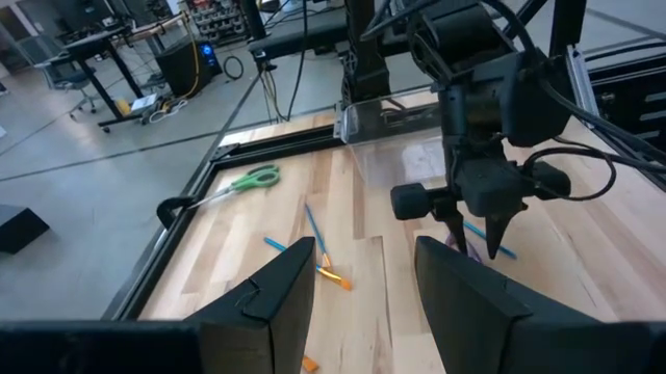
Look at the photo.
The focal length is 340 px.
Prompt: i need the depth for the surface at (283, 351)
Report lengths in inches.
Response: 2.6 in.

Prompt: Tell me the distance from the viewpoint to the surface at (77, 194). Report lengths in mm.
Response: 2998 mm.

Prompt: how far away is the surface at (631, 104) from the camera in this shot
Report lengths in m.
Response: 0.638 m.

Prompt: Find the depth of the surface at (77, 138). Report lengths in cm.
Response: 428.3 cm.

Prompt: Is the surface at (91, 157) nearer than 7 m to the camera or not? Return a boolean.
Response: True

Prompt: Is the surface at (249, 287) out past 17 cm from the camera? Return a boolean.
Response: False

